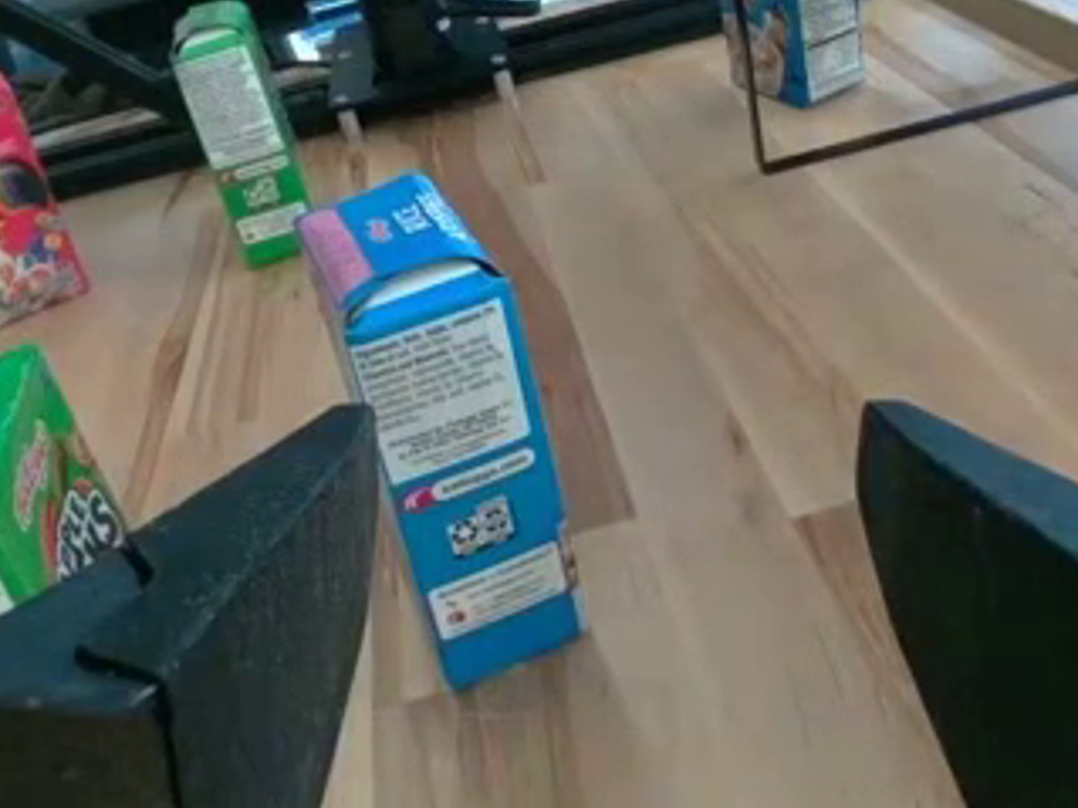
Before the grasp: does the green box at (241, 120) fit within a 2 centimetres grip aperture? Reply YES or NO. NO
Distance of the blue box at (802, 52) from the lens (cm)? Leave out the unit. 58.5
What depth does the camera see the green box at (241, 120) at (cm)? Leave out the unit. 54.7
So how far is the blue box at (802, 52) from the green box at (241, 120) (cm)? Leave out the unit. 29.6
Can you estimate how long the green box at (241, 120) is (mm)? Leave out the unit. 134
